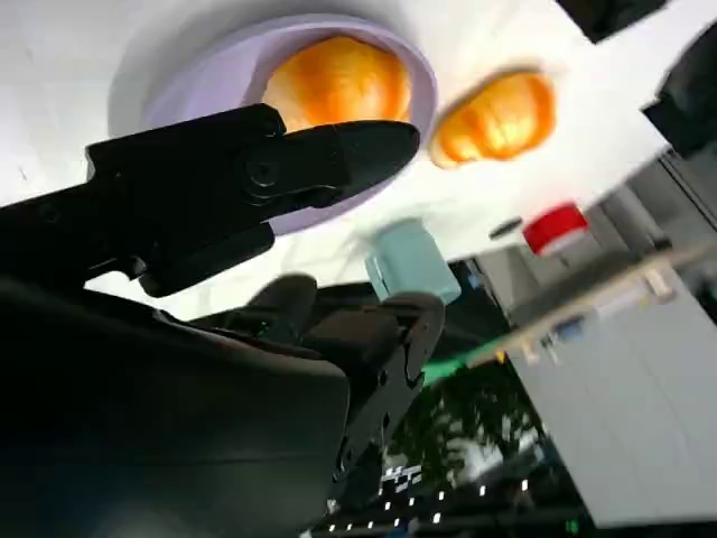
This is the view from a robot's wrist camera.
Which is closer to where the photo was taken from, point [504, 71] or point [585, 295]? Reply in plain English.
The nearer one is point [504, 71].

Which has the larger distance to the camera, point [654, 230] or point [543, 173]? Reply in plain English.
The farther one is point [654, 230].

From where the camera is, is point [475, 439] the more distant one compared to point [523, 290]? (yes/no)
yes

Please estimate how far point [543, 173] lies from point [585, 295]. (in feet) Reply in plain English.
They're about 4.4 feet apart.

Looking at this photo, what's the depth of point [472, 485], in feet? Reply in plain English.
That's 13.2 feet.

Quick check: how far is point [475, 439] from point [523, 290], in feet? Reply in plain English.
Best guess: 7.3 feet.

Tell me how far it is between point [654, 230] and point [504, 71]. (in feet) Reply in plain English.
Roughly 5.6 feet.

